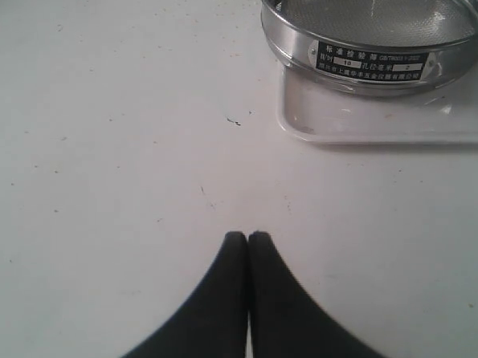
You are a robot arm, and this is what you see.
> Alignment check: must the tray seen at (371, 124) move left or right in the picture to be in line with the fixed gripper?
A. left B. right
A.
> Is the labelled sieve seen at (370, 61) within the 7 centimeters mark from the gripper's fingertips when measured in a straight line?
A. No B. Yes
A.
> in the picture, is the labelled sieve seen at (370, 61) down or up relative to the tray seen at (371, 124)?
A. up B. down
A.
